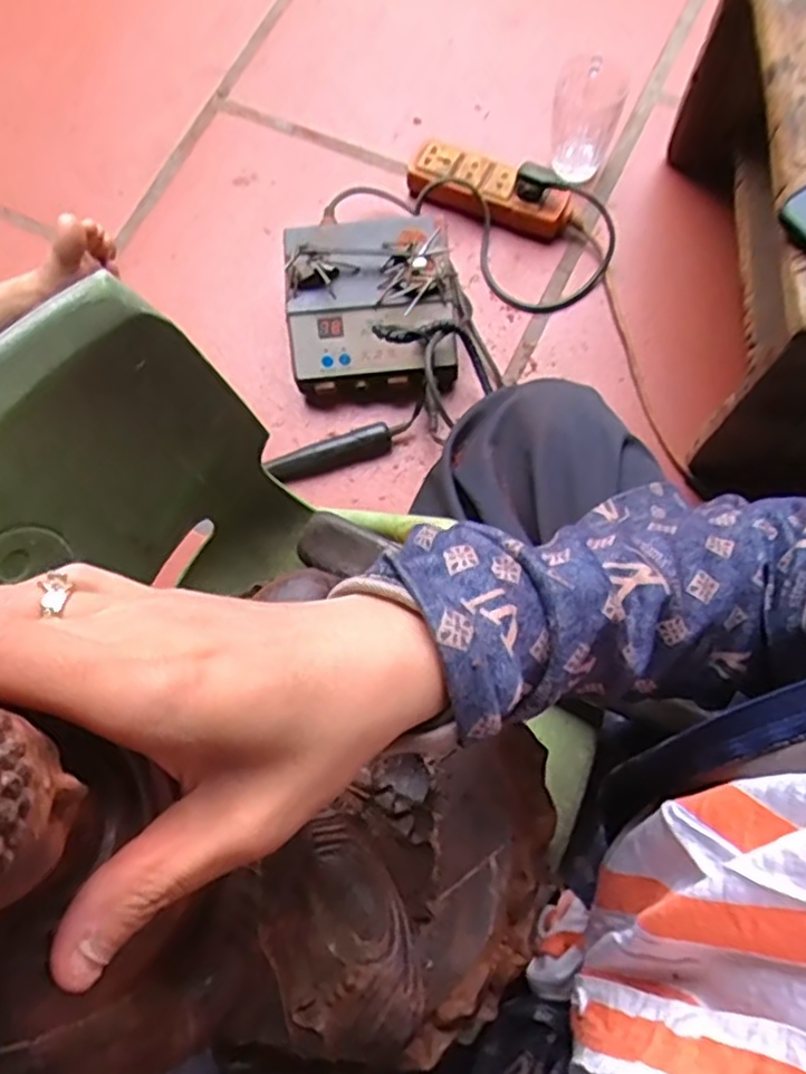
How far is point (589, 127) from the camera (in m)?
0.786
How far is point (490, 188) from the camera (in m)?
0.807
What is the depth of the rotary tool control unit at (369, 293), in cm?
78.2
